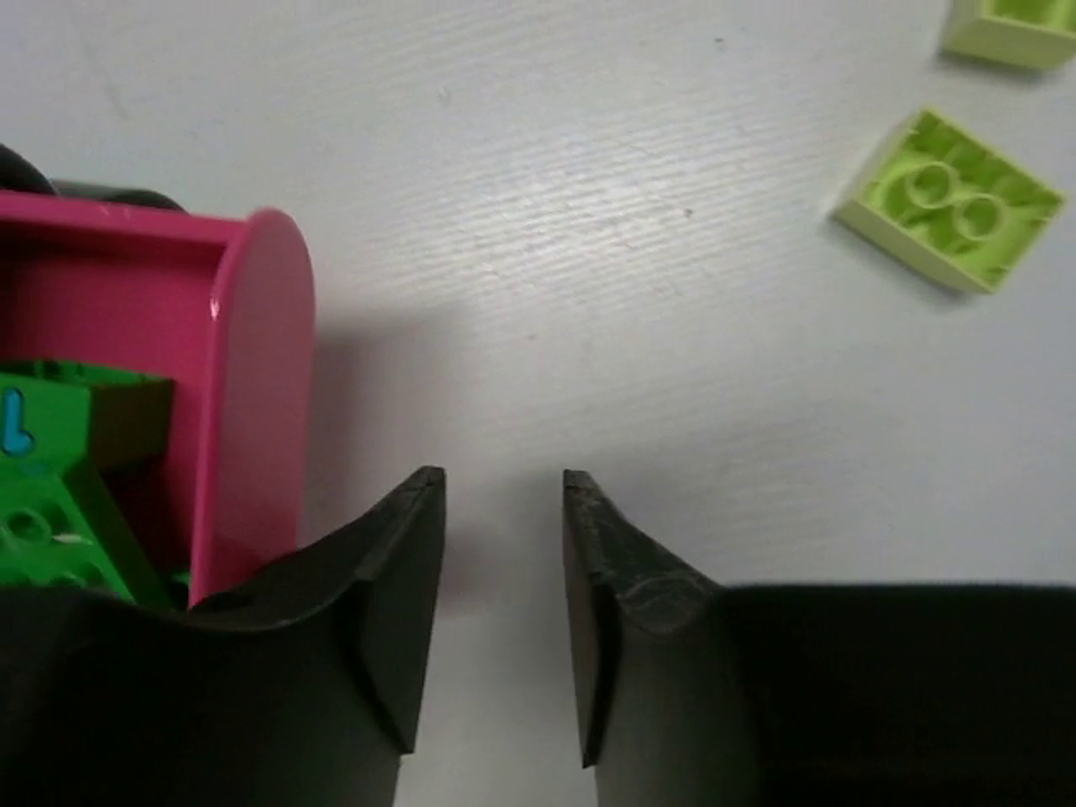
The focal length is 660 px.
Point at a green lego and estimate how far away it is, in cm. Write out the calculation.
Location: (938, 200)
Opposite edges: (875, 159), (1023, 255)
Span in the image = √((1023 − 875)² + (255 − 159)²) = 176 px
True span ≈ 4.9 cm
Depth = focal length × true span / span in the image = 660 × 4.9 / 176 = 18.4 cm
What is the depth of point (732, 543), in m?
0.222
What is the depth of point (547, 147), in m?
0.218
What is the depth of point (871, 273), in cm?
20.8
